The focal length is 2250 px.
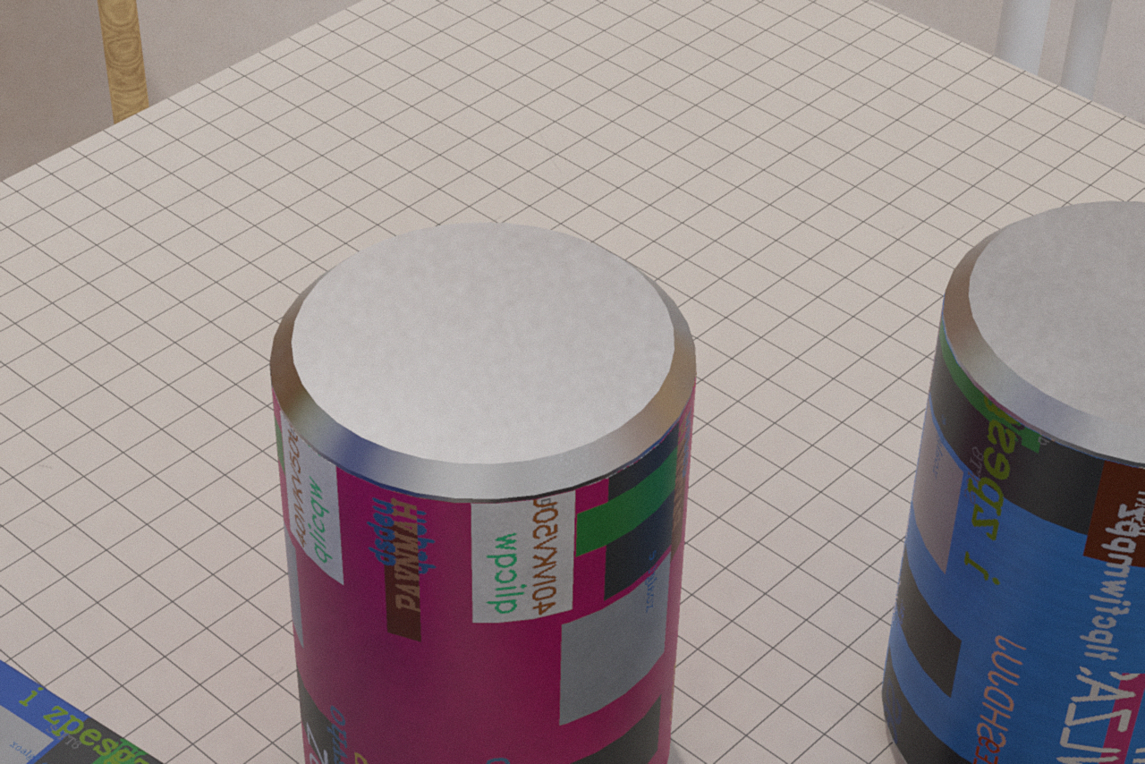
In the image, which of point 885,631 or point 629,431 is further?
point 885,631

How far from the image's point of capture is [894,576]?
19.68 inches

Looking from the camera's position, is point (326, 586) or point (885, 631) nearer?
point (326, 586)

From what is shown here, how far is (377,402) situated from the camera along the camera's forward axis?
14.71 inches

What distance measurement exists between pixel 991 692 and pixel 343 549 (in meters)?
0.13

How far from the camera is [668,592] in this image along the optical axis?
16.00 inches

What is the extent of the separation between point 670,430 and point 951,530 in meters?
0.06

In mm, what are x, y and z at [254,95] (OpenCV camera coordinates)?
(-91, -82, 643)

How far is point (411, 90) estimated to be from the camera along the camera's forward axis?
2.121 feet

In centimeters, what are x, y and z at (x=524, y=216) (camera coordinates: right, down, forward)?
(-1.3, -4.4, 60.1)

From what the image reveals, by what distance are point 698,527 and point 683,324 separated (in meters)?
0.12

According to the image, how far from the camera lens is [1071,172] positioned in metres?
0.62

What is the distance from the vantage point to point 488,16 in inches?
26.71

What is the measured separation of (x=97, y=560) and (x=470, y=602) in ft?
0.49

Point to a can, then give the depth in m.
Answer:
[484,500], 0.362 m

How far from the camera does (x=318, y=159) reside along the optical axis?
61.9 cm

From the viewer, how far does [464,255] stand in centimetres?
40.5

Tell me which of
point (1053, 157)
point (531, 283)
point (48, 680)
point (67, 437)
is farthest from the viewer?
point (1053, 157)
